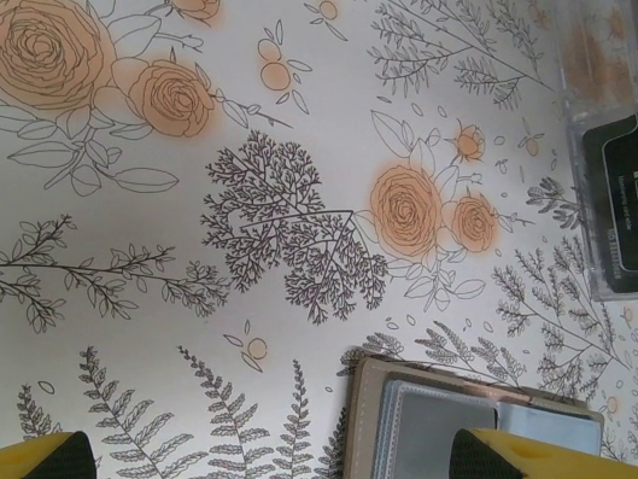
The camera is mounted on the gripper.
| forward reach from the gripper tips to the card holder near (x=415, y=473) (meters) | 0.058 |
| forward reach from the gripper tips to the black card near (x=610, y=196) (meters) | 0.181 |
| vertical TCP jog to the black card near (x=610, y=196) in wrist frame (meters; count down as positive) | -0.002 |
